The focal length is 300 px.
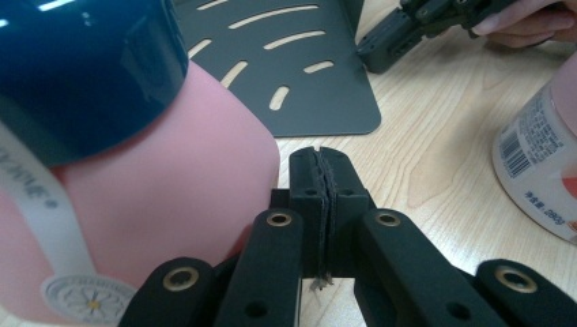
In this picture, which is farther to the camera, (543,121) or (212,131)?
(543,121)

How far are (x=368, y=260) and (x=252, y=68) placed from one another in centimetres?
17.9

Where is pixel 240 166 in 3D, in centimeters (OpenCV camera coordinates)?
(-1.5, 0.1, 9.3)

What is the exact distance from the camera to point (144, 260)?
0.075 metres

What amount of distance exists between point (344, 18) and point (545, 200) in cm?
20.0

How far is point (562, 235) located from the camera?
155 millimetres

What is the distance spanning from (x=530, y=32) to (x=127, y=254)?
0.916 ft

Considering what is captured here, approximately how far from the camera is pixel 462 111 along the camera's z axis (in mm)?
207

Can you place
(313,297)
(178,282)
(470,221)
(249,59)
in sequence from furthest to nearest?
(249,59) > (470,221) > (313,297) > (178,282)

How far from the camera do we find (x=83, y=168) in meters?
0.071

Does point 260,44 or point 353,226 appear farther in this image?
point 260,44

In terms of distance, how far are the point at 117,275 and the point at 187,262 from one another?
34 millimetres

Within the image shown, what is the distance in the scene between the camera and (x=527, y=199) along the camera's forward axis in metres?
0.160

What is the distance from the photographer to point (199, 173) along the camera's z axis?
8.7 centimetres

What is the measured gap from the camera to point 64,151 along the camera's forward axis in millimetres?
65

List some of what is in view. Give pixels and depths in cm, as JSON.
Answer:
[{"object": "dark blue cap", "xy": [86, 76], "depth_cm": 5.7}]

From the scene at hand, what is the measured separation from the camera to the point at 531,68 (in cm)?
23.8

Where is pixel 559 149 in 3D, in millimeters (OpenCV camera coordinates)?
(128, -7, 138)
